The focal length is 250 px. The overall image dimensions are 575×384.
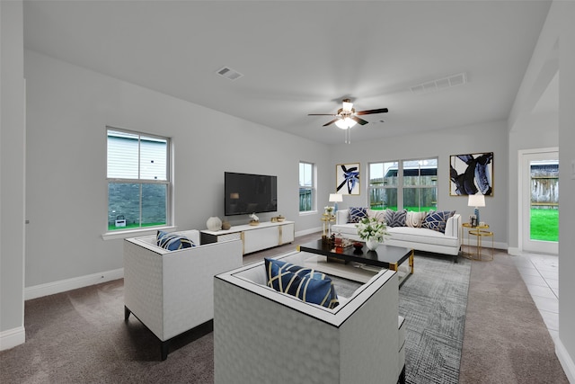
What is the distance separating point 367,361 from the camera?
102 centimetres

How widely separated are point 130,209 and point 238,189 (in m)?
1.85

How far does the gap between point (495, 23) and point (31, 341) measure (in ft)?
15.9

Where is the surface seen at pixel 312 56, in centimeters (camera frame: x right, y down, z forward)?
(28, -154, 280)

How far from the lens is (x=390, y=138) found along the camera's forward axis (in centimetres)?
675

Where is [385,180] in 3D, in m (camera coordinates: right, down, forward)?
(2.79, -0.33, 6.99)

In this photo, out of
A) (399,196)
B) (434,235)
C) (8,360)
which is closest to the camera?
(8,360)

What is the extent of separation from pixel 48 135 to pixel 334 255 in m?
3.78

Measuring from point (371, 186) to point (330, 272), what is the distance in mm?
4415

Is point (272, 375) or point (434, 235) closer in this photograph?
point (272, 375)

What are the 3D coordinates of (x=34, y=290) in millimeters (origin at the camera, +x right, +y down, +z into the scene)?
(-2841, 1100, 2770)

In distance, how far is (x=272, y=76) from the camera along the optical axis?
130 inches

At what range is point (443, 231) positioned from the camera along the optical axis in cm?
468

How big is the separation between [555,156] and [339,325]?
19.8 feet

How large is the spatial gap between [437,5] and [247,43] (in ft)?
5.79

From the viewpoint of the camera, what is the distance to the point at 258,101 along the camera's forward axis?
417 cm

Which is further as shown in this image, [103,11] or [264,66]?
[264,66]

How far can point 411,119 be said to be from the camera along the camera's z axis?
511cm

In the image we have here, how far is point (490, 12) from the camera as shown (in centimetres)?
212

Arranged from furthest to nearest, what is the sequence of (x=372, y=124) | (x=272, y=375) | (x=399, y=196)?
(x=399, y=196)
(x=372, y=124)
(x=272, y=375)

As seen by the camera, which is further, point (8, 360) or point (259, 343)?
point (8, 360)

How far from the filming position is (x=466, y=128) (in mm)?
5637

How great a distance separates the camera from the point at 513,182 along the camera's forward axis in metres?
4.70
